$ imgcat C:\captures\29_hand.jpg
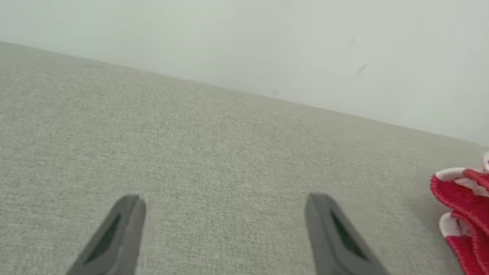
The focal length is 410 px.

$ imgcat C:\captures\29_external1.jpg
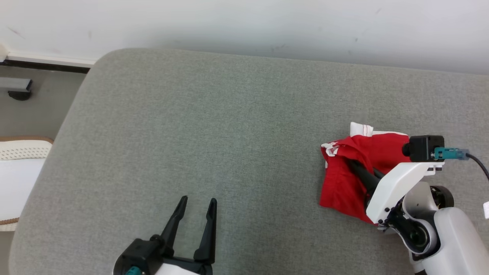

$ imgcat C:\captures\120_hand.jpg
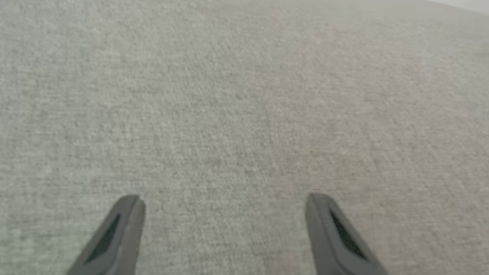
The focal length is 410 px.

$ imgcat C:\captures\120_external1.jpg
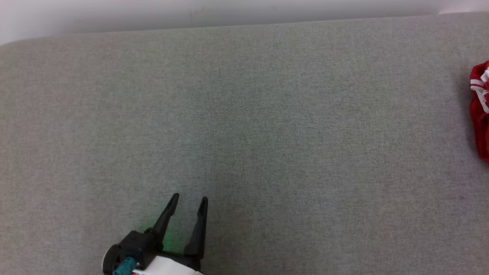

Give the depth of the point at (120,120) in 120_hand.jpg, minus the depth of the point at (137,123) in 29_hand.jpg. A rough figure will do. -158 mm.
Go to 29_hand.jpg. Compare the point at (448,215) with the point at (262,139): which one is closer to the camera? The point at (448,215).
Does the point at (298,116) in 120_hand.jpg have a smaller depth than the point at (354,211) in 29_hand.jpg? Yep.
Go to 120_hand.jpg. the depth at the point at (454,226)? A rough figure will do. About 142 mm.
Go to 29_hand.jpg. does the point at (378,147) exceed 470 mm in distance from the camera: Nope.
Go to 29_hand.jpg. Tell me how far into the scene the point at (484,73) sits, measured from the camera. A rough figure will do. About 630 mm.
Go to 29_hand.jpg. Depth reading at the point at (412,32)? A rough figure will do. About 582 mm.
